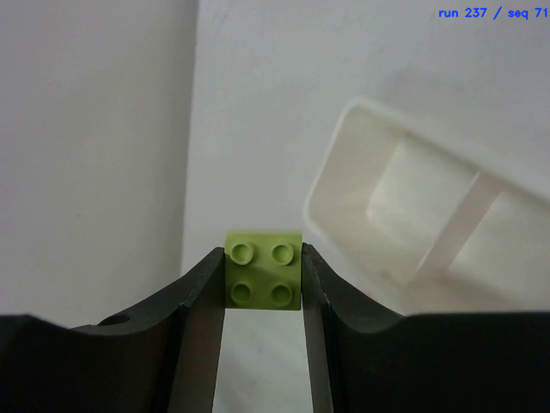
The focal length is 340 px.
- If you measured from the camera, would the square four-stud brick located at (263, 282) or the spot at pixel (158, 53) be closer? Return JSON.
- {"estimate": "square four-stud brick located at (263, 282)"}
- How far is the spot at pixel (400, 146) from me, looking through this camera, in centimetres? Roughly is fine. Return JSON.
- {"estimate_cm": 25}
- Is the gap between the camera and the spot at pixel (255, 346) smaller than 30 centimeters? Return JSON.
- {"estimate": false}
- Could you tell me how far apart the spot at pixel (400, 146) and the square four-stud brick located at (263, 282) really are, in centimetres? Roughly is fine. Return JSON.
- {"estimate_cm": 17}
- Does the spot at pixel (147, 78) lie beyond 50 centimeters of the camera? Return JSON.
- {"estimate": true}
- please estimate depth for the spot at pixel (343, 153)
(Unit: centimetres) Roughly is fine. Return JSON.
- {"estimate_cm": 24}
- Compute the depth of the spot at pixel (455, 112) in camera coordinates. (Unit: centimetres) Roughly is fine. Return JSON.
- {"estimate_cm": 22}
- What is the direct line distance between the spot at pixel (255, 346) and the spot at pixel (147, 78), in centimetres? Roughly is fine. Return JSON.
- {"estimate_cm": 51}
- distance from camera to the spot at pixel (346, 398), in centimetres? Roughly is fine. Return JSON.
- {"estimate_cm": 6}
